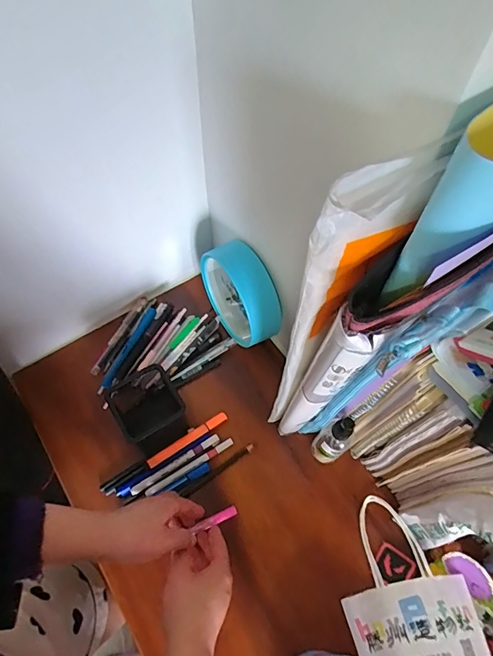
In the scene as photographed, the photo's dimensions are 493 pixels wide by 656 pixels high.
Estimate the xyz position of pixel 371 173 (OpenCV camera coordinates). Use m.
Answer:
(0.072, -0.089, 0.242)

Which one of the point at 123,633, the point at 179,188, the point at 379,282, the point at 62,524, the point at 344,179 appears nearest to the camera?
the point at 344,179

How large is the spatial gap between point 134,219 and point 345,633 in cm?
57.5

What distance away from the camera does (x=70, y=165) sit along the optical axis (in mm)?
461

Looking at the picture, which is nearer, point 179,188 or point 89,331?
point 179,188

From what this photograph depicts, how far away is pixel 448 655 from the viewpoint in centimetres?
42.6

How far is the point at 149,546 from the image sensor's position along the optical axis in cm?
41.2

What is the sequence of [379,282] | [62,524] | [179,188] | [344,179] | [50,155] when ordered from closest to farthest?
[344,179] → [379,282] → [62,524] → [50,155] → [179,188]

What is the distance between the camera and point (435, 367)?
363 mm

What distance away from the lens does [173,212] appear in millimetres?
600

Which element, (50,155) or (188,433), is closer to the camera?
(50,155)

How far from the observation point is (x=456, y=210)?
231mm

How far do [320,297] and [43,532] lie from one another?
31.6 centimetres

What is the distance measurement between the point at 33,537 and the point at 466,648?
1.474 feet

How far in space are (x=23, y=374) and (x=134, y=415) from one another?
0.643ft

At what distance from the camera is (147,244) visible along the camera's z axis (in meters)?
0.622

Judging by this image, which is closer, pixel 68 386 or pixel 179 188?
pixel 179 188

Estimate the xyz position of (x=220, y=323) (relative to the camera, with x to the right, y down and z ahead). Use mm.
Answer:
(-41, -7, 667)

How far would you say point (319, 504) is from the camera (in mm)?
549

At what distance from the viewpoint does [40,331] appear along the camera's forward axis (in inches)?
24.98

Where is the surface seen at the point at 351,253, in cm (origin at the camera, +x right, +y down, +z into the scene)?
(7.0, -4.9, 27.6)

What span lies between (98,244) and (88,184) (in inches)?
4.14

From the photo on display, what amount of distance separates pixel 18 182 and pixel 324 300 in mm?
364
